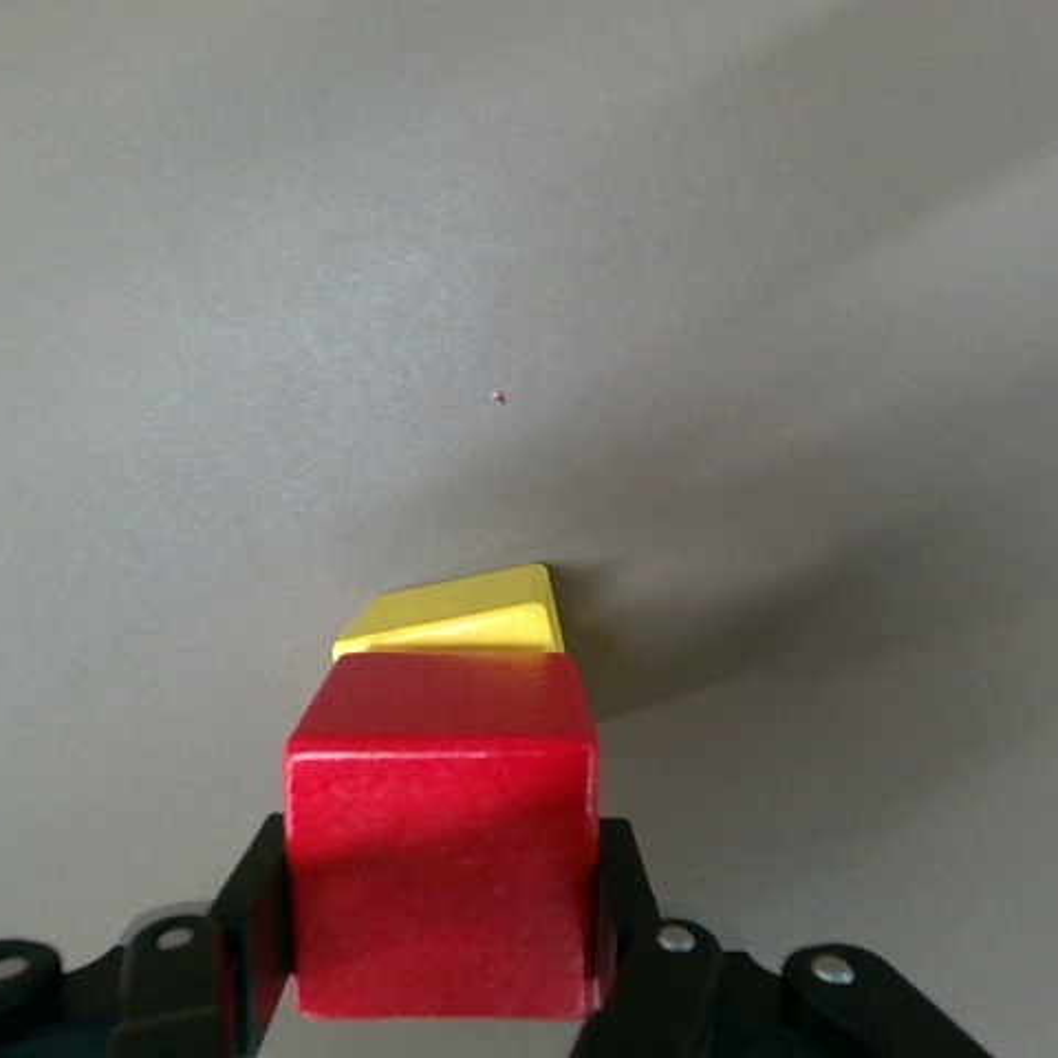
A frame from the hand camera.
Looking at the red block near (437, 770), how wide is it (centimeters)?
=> Around 5.0cm
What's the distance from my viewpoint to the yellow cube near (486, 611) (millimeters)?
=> Around 192mm
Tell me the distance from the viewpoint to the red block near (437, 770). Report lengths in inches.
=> Around 5.4in
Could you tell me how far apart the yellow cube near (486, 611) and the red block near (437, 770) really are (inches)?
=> Around 2.3in
